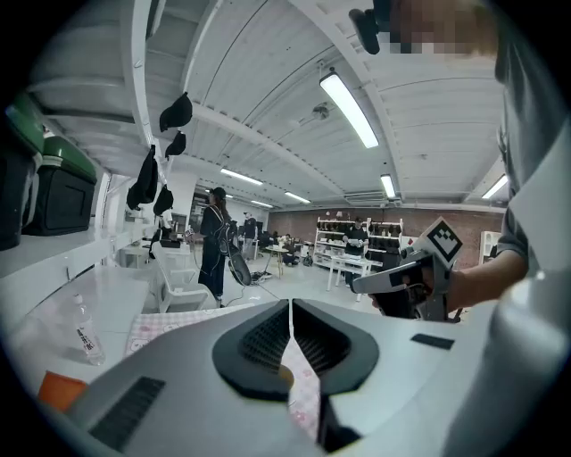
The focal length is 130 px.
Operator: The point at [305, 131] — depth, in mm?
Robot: 2034
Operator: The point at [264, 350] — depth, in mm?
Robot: 69
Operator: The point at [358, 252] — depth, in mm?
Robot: 2841
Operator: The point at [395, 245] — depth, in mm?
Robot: 3188
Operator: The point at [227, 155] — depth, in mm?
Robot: 3062
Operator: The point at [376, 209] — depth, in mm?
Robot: 4018
